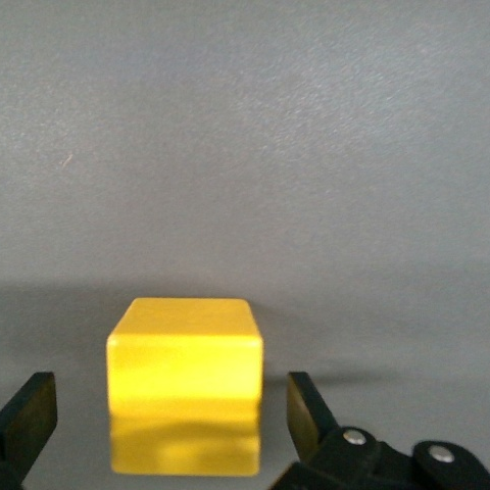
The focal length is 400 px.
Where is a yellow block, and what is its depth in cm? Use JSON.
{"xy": [183, 354], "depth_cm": 12.5}
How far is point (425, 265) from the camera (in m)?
0.17
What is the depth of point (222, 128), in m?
0.17
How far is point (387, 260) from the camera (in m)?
0.17
